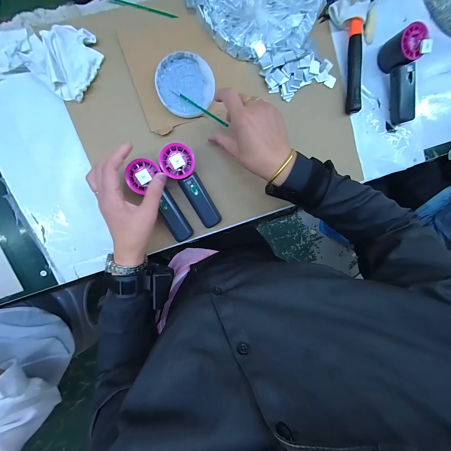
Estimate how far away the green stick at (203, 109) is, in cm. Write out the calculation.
Edge pixels: (179, 94), (228, 126)
Real span ≈ 10.4 cm
Apparent span = √((228 − 179)² + (126 − 94)²) = 59 px
Focal length ≈ 200 px
Distance = focal length × real span ÷ apparent span = 200 × 10.4 ÷ 59 = 35.3 cm
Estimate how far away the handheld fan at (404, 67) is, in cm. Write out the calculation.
Edge pixels: (417, 21), (391, 126)
Real span ≈ 20.8 cm
Apparent span = √((417 − 391)² + (126 − 21)²) = 108 px
Distance = focal length × real span ÷ apparent span = 200 × 20.8 ÷ 108 = 38.5 cm
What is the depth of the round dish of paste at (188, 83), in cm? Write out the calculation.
Edge pixels: (185, 51), (185, 118)
Real span ≈ 12.0 cm
Apparent span = 118 − 51 = 67 px
Distance = focal length × real span ÷ apparent span = 200 × 12.0 ÷ 67 = 35.8 cm
